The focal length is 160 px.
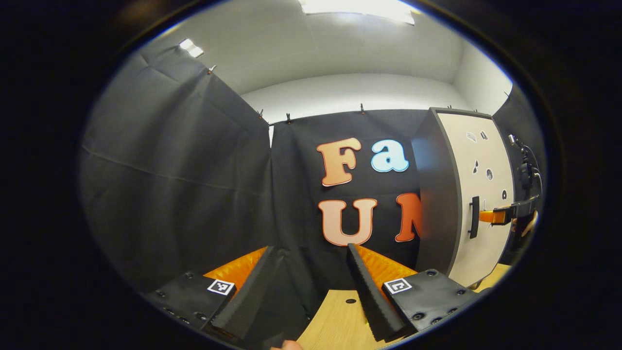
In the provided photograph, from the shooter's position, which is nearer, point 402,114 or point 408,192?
point 408,192

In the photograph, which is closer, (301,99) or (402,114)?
(402,114)

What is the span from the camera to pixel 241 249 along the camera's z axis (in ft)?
1.982

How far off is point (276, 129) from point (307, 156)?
0.396 meters

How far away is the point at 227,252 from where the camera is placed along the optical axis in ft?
1.708

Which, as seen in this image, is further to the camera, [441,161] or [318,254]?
[318,254]

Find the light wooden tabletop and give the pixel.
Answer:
[336,316]

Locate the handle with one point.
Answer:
(474,217)

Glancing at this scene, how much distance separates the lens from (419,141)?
1.891 feet

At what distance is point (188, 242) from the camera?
1.198 feet

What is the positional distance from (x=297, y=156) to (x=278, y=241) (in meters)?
0.638

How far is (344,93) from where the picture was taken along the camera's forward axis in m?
1.708

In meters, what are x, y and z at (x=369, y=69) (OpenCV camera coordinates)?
(0.884, -1.841, 1.665)

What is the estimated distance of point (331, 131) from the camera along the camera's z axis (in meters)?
1.029

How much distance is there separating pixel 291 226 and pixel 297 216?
80 mm

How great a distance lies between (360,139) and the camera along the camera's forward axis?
0.951 m

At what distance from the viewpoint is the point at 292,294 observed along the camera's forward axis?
0.714 meters

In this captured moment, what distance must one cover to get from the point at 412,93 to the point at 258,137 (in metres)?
2.069

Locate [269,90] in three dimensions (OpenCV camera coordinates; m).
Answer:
(-0.634, -1.546, 2.016)
